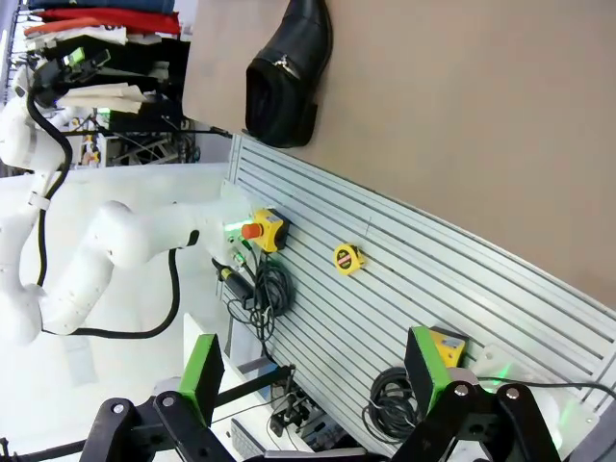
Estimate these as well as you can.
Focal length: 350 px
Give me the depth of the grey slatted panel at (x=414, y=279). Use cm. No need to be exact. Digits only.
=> 60
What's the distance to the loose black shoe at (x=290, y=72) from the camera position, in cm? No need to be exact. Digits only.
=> 46
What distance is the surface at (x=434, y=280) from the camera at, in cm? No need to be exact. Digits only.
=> 57
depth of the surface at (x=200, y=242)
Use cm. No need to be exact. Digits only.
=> 86
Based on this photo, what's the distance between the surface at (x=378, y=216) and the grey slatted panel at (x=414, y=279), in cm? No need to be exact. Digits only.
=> 13
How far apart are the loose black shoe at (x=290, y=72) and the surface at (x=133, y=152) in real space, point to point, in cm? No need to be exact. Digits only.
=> 329
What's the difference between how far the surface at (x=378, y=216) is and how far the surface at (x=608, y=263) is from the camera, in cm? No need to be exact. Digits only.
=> 38
